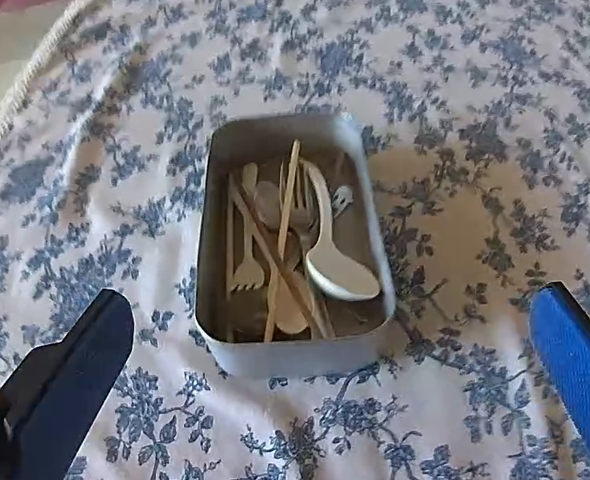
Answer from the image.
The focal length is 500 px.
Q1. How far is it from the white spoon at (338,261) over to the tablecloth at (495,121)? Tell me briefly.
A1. Best guess: 25.6 cm.

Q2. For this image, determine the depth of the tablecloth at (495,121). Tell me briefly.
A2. Looks like 47.3 cm.

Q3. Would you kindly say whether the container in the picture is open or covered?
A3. It is open, with no lid on it.

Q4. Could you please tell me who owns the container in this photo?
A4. The photo can't show that.

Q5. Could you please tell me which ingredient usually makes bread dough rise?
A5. Yeast.

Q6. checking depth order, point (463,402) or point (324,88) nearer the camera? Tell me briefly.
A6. That would be point (463,402).

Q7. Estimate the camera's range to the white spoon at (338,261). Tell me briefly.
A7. The depth is 34.8 cm.

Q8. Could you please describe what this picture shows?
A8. A grey metal container holding spoons, forks and thin sticks sits on a white cloth with a blue floral pattern, with two blue gripper fingers at the sides.

